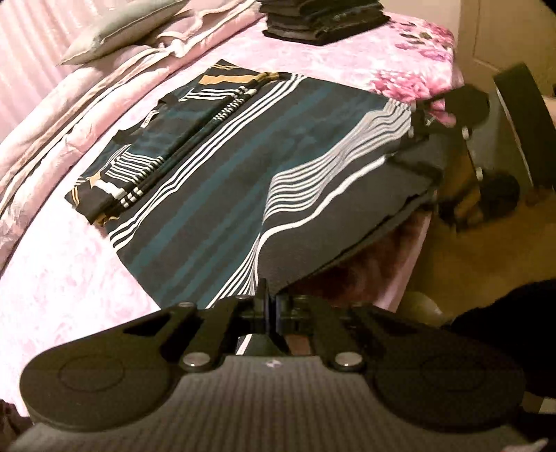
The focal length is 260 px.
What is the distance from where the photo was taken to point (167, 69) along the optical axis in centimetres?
60.9

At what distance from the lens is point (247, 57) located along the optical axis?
0.57 meters

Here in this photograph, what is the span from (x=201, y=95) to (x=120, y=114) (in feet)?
0.91

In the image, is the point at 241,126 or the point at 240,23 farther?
the point at 240,23

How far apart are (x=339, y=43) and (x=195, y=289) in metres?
0.64

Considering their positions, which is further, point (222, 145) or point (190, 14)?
point (190, 14)

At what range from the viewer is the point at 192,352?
0.206 feet

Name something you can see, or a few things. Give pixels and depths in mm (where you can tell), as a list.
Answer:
- pink floral bedspread (70, 271): 314 mm
- floor (468, 250)
- grey pillow (117, 27)
- pink quilt (52, 104)
- dark striped garment (222, 181): 341 mm

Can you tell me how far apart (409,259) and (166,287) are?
0.885ft

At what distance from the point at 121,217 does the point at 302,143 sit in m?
0.29

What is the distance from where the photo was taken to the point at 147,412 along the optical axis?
0.127ft

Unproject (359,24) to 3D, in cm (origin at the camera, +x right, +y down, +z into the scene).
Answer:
(22.9, -56.1, 53.3)

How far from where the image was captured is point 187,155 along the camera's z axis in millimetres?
393

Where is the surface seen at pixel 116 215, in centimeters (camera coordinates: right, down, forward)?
(-25.2, -1.5, 34.9)

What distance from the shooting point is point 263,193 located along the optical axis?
0.32m

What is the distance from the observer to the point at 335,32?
1.735 feet

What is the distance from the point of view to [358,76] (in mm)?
421

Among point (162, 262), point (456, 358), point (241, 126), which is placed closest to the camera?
point (456, 358)
